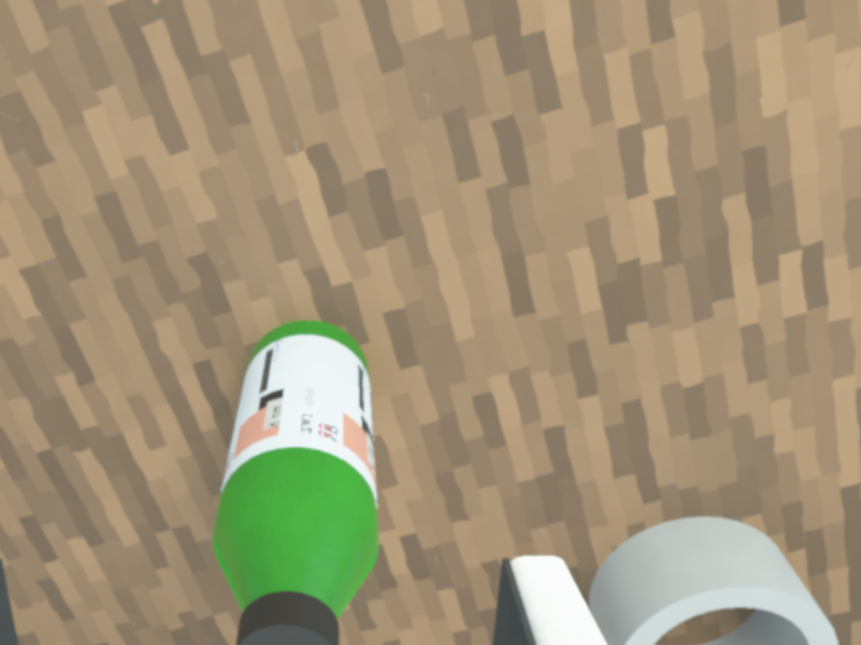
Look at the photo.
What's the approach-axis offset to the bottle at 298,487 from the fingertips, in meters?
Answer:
About 0.119 m
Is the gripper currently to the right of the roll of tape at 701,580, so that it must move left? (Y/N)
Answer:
N
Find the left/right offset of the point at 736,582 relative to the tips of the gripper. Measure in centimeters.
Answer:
19.8 cm to the right
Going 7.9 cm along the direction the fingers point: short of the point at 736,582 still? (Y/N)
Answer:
Y
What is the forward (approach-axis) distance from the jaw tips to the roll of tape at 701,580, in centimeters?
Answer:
About 19.4 cm
